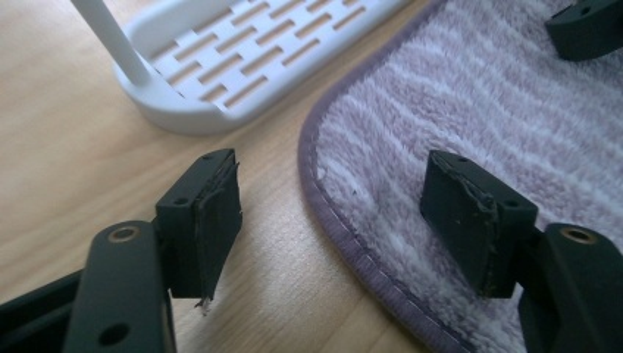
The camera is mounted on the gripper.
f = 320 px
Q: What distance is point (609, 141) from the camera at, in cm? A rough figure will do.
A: 13
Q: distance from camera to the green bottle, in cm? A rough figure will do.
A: Green bottle not found.
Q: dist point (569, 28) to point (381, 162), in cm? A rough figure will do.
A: 9
